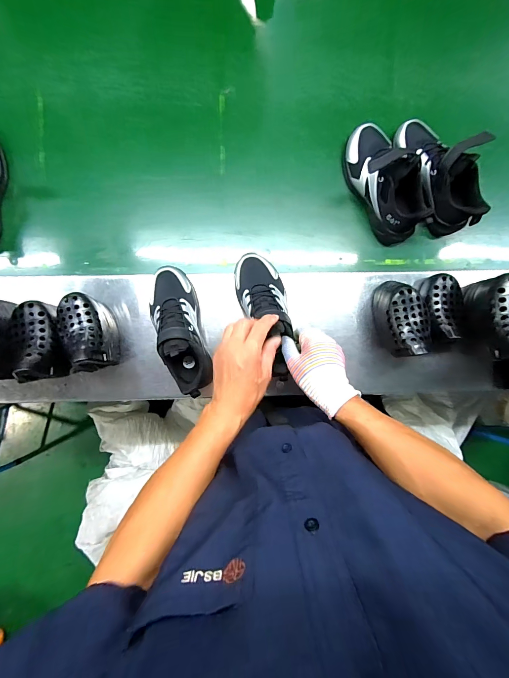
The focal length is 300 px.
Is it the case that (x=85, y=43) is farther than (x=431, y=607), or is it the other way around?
(x=85, y=43)

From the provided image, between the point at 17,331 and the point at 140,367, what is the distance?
20.0 cm

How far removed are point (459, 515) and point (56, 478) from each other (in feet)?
5.170

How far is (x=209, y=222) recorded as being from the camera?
60.0cm

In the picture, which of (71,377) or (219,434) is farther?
(71,377)

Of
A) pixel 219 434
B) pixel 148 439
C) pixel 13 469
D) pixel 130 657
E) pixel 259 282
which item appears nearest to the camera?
pixel 130 657

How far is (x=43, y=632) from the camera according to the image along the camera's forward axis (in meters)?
0.247

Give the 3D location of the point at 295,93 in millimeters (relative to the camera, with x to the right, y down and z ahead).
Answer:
(79, -478, 590)

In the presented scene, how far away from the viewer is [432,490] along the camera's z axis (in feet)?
1.113

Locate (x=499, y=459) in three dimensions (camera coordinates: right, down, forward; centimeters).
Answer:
(116.6, 57.4, 144.3)

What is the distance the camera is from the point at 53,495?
1376 millimetres

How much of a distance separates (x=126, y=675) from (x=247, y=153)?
2.309 ft

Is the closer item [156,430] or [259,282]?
[259,282]

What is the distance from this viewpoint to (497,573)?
213mm

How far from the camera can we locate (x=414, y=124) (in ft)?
1.821

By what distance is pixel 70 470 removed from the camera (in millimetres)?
1364

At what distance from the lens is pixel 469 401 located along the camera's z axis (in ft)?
2.950

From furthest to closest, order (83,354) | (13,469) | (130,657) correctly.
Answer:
(13,469)
(83,354)
(130,657)

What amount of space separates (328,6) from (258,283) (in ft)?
1.808

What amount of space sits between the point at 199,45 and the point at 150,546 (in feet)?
2.635

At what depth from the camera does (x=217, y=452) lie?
37.3cm

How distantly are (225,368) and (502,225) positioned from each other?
0.627m

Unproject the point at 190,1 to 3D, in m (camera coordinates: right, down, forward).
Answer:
(-0.121, -0.635, 0.571)
